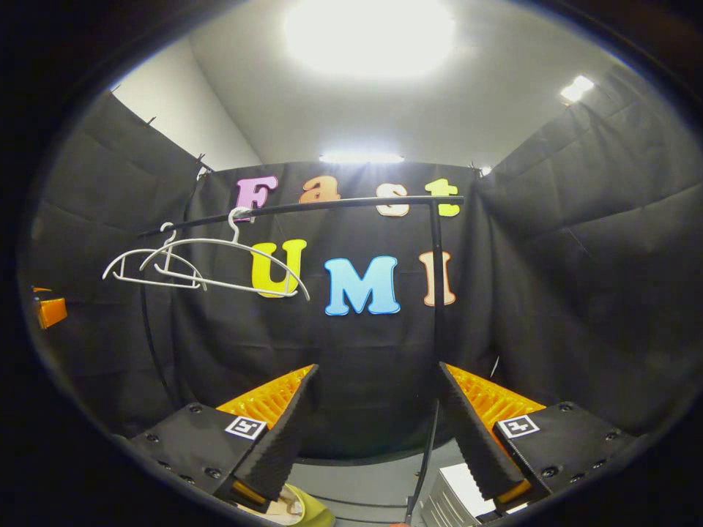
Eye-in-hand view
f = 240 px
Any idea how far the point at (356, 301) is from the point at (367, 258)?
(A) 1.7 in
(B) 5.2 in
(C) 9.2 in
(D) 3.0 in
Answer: (C) 9.2 in
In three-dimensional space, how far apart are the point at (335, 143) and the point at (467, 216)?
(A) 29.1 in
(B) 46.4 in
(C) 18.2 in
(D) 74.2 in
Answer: (D) 74.2 in
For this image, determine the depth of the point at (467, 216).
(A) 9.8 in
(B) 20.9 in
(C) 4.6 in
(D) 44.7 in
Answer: (D) 44.7 in
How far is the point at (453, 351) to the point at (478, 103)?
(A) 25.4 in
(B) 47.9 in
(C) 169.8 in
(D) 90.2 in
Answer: (D) 90.2 in
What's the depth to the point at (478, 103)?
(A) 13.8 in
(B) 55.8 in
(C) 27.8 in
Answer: (B) 55.8 in
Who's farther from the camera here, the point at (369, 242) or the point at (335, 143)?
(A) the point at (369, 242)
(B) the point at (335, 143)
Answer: (B) the point at (335, 143)
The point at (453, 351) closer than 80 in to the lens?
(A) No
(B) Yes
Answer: (B) Yes
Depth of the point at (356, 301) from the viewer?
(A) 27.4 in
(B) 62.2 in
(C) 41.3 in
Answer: (C) 41.3 in
